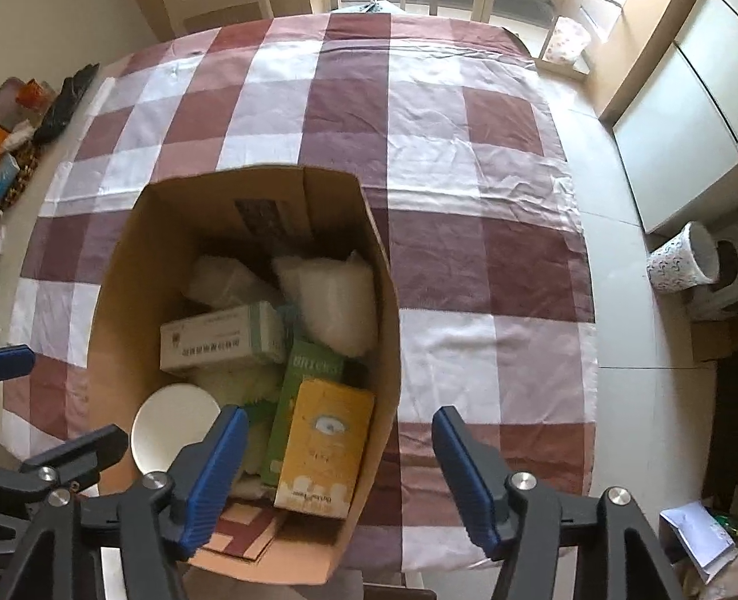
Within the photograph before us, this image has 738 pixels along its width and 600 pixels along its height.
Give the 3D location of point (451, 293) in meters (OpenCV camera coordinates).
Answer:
(0.078, -0.007, 0.324)

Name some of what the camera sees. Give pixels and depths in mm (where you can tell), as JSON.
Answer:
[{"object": "yellow carton", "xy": [324, 445], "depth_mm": 183}, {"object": "green carton", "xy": [310, 372]}]

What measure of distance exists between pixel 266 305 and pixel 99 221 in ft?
1.08

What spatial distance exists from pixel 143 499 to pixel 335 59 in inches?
20.34

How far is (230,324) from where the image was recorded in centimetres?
21.7

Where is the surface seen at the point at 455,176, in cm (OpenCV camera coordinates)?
(9.4, -13.2, 35.4)

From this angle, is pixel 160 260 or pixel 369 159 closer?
pixel 160 260

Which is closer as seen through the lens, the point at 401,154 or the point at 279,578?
the point at 279,578

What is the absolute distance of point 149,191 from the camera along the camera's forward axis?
0.18 m

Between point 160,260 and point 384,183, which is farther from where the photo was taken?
point 384,183

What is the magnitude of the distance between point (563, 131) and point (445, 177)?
4.328ft

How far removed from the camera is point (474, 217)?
0.34m

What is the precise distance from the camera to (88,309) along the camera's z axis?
0.32 m

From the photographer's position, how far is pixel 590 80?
4.114 feet

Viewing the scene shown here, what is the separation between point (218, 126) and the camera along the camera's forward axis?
38.0cm

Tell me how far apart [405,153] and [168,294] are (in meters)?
0.28

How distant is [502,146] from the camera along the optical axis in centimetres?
36.5

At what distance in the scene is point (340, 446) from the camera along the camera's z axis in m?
0.18
